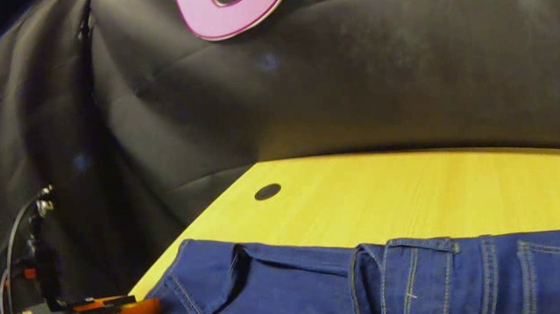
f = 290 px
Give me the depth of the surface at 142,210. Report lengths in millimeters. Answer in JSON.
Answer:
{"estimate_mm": 783}
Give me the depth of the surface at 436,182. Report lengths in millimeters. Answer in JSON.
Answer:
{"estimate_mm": 377}
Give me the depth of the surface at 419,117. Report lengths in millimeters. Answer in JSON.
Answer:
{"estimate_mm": 436}
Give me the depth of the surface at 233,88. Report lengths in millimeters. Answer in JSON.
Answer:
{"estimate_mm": 534}
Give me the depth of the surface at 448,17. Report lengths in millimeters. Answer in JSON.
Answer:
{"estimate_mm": 309}
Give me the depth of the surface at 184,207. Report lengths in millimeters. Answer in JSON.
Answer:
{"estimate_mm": 842}
